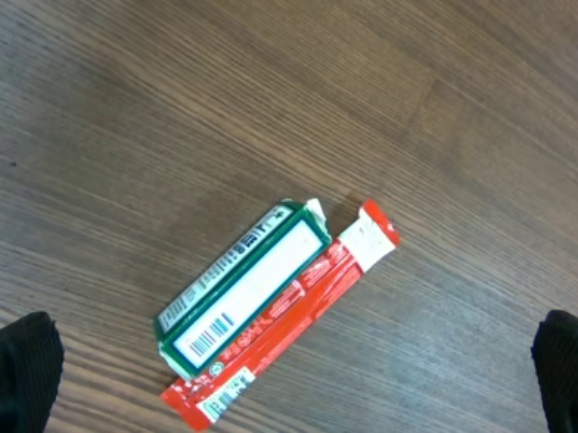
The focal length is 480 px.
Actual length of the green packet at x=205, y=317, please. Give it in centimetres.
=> 10.1 centimetres.
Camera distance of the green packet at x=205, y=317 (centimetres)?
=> It's about 21.9 centimetres away.
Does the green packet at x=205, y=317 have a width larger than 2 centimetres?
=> Yes
